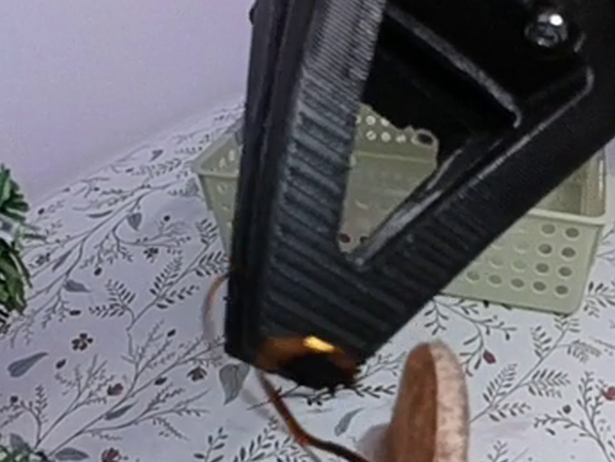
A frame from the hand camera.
Question: How far would I have to move to get from the surface at column 462, row 165 to the surface at column 516, row 40 in a straight line (m)? Digits only.
Answer: 0.022

Question: The surface at column 407, row 74 from the surface at column 180, row 2, distance (m)? Digits only.
Answer: 0.644

Question: So how far away from us is the surface at column 407, row 74 in this picture (m)? Digits only.
Answer: 0.110

Question: How much distance lies between the surface at column 560, row 430 and the surface at column 38, row 181, point to point (m)? Digits only.
Answer: 0.559

Question: Checking: how far is the surface at column 462, row 165 from my camera right now (m)? Digits only.
Answer: 0.095

Question: Looking at this photo, what's the depth of the surface at column 38, row 181 (m)? Digits only.
Answer: 0.617

Question: what is distance of the surface at column 198, row 54 to the camera
(in m) Digits only.
Answer: 0.729

